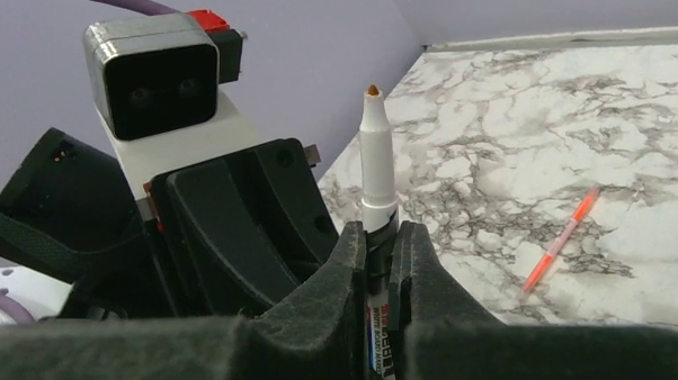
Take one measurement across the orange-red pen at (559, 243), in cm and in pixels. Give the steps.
True size ≈ 14.6 cm
Edges: (521, 298), (598, 188)
Apparent size = √((598 − 521)² + (298 − 188)²) = 134 px
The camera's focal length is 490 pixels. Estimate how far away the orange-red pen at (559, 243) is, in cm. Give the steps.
Depth = focal length × true size / apparent size = 490 × 14.6 / 134 = 53.4 cm
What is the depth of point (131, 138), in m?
0.19
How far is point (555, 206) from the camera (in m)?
0.55
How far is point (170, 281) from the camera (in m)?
0.20
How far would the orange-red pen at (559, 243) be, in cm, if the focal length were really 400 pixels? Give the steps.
Depth = focal length × true size / apparent size = 400 × 14.6 / 134 = 43.6 cm
